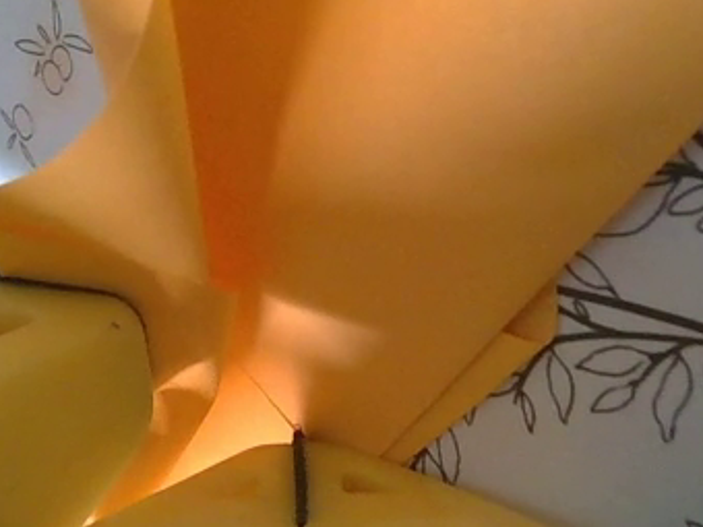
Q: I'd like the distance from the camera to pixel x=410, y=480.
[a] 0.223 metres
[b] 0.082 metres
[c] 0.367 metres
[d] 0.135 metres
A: b
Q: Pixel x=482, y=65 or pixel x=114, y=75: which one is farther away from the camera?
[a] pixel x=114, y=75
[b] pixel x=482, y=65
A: a
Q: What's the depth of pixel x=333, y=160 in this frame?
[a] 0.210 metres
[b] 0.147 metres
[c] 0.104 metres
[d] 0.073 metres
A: d
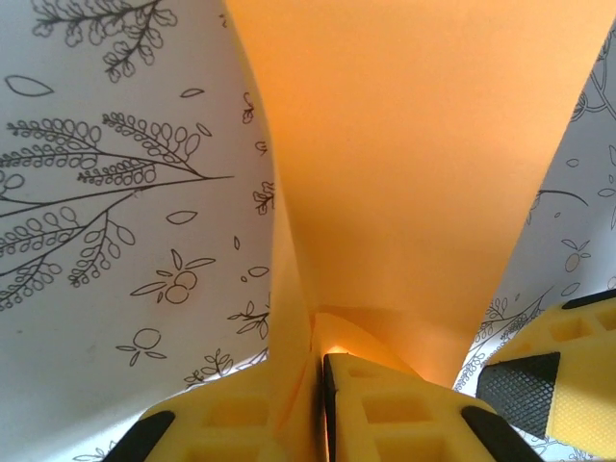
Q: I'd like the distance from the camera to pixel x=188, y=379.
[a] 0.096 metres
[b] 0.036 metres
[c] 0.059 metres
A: a
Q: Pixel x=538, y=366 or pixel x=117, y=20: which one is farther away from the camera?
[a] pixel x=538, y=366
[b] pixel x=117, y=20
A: a
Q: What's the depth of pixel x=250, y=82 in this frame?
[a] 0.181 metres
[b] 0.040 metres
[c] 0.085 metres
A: c
